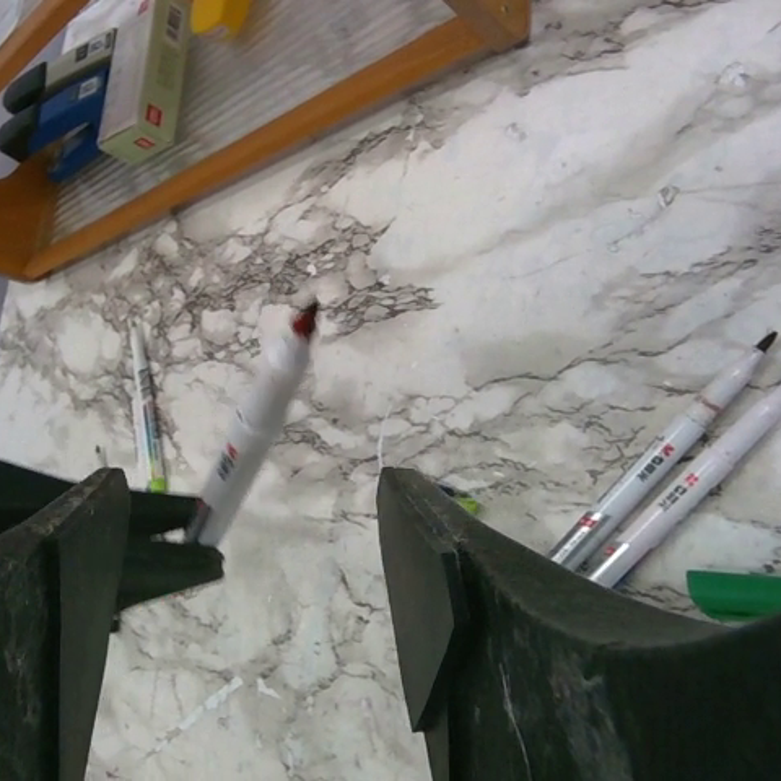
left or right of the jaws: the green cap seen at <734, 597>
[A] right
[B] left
A
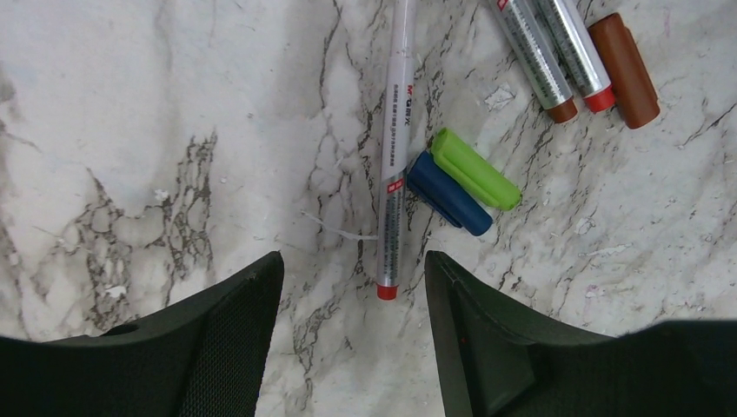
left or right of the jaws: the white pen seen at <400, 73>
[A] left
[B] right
B
